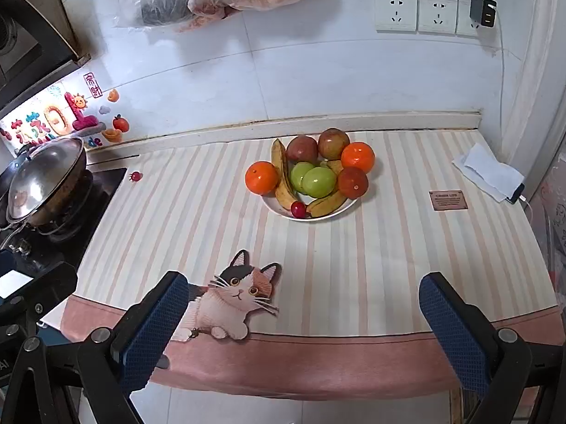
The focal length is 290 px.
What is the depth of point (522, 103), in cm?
47.7
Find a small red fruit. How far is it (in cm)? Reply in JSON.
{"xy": [298, 207], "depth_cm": 52.0}
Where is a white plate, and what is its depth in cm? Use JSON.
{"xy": [270, 201], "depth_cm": 55.5}
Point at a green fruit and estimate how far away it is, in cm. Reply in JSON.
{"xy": [318, 182], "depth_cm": 50.9}
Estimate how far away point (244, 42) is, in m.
0.557
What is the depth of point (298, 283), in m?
0.462
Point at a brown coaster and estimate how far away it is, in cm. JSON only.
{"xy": [444, 199], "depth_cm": 53.7}
